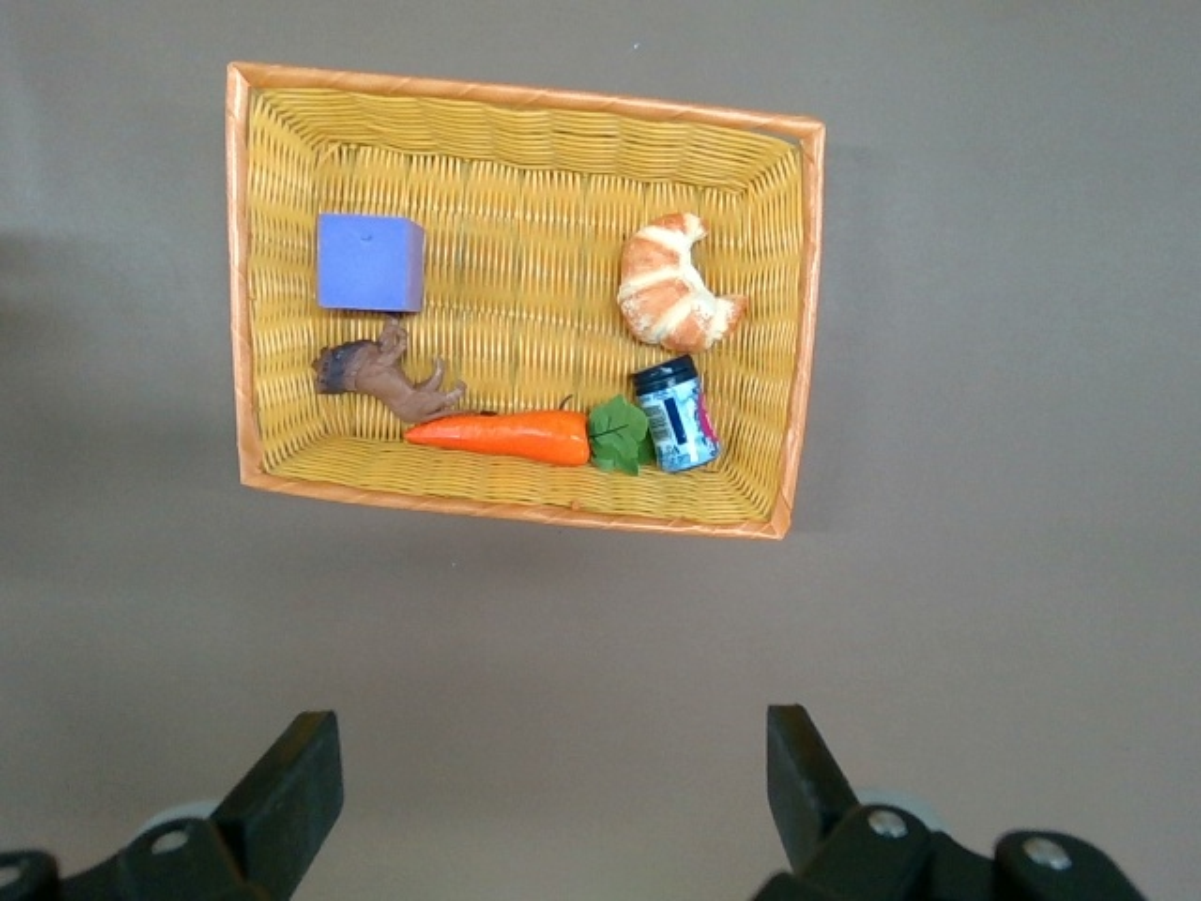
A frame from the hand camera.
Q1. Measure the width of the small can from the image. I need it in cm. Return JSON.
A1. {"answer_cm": 4.2}

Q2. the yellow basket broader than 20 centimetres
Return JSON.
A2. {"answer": true}

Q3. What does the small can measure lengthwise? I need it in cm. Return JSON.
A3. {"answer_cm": 7.7}

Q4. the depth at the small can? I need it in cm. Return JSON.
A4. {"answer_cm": 51.8}

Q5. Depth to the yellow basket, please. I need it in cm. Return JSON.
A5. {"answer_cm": 53.6}

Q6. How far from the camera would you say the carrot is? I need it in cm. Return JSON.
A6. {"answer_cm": 53.5}

